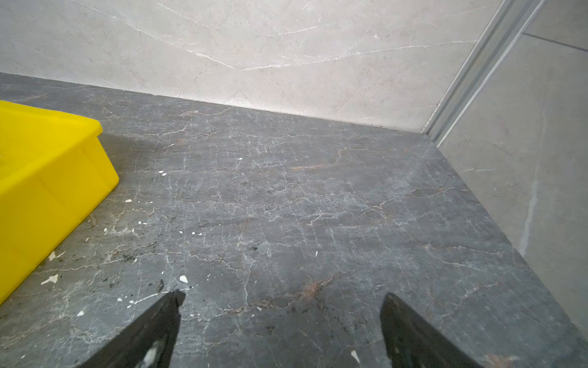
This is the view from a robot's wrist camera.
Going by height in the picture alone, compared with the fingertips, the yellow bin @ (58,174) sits higher.
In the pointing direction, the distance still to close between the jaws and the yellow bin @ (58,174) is 0.110 m.
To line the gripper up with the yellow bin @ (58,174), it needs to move 0.203 m left.
